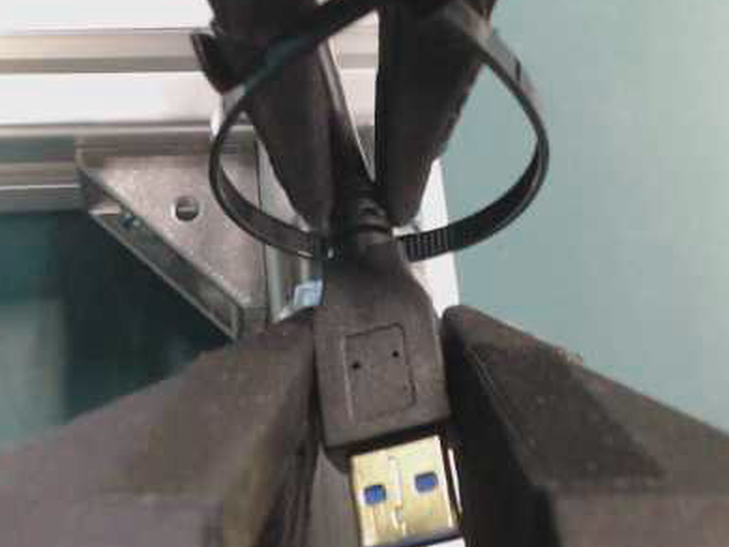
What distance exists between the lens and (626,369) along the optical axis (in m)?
0.217

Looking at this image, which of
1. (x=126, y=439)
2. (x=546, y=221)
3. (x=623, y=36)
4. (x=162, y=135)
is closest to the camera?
(x=126, y=439)

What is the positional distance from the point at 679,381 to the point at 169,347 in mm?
92

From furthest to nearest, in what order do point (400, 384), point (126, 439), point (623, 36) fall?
1. point (623, 36)
2. point (400, 384)
3. point (126, 439)

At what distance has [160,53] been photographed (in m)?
0.193

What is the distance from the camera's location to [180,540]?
0.250ft

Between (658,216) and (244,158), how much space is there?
0.280 ft

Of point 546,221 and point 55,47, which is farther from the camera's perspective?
point 546,221

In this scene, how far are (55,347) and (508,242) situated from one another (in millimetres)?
85

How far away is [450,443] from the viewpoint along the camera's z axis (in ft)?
0.419

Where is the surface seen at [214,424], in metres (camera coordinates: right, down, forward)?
(-0.013, 0.013, 0.099)

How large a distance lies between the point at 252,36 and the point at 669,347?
119 mm

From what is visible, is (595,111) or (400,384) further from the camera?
(595,111)

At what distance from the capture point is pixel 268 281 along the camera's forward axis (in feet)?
0.602

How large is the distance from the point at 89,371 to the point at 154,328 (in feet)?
0.044

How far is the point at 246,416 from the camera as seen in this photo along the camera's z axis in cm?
10.2

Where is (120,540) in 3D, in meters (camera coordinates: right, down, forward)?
(-0.016, 0.017, 0.076)

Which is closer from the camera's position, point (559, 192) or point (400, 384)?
point (400, 384)

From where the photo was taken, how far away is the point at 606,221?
22.9 centimetres

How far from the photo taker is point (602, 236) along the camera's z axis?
0.747ft

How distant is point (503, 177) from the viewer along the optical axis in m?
0.229

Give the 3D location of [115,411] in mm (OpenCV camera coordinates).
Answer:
(-22, 12, 104)

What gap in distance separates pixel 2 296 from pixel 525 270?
0.094 meters
